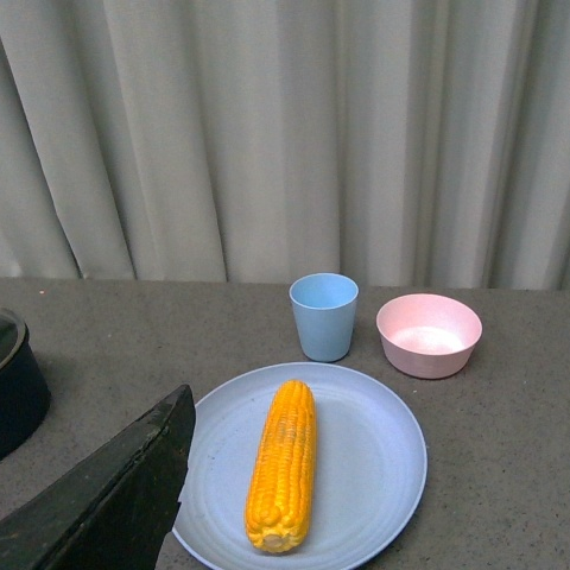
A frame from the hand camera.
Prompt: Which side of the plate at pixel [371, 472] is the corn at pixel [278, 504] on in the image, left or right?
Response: Left.

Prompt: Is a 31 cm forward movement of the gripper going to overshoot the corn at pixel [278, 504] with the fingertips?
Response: Yes.

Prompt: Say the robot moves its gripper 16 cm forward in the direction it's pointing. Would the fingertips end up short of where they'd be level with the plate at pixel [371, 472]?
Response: Yes.

